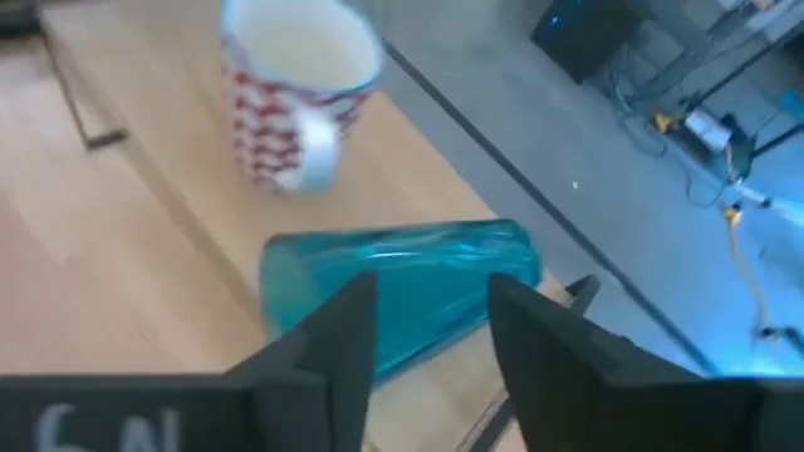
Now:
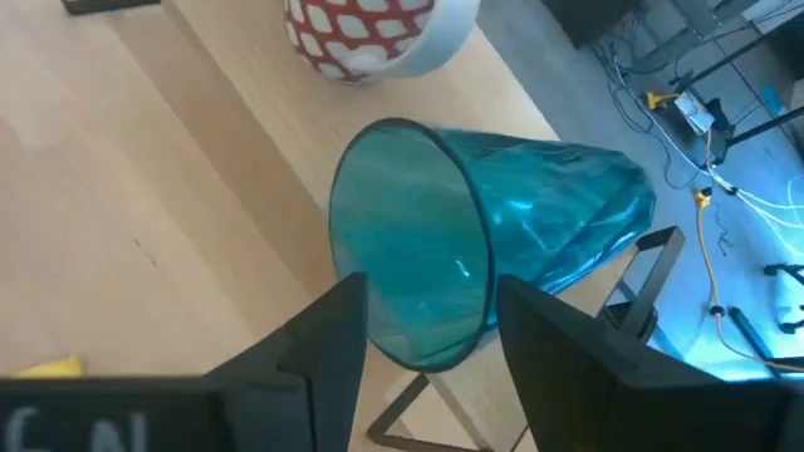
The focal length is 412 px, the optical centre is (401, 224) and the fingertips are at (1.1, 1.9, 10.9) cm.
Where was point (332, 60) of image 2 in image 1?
[265, 180]
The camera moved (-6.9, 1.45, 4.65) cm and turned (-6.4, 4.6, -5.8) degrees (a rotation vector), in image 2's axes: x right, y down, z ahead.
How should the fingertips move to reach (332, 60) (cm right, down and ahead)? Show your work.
In image 1: (265, 180)
Lens distortion: small
Corrected for the turn = (265, 180) rotated by (6.4, -4.6, 5.8) degrees = (232, 115)
Disparity in x = 232 - 332 = -100 px
Pixels from centre = 232 - 401 = -169 px
Depth = (focal length · move right - pixels from centre · move ahead) / disparity = (412 · (-6.9) - (-169) · 4.65) / (-100) = (-2842.8 - (-785.85)) / (-100) = -2056.95 / (-100) = 20.6 cm
Right of the camera = (x - centre x) · depth / focal length = (332 - 401) · 20.6 / 412 = -3.5 cm
Down from the camera = (y - centre y) · depth / focal length = (60 - 224) · 20.6 / 412 = -8.2 cm
From the fingertips = (right, down, depth) - fingertips = (-3.5, -8.2, 20.6) - (1.1, 1.9, 10.9) = (-4.6, -10.1, 9.7) cm
Between the fingers? no
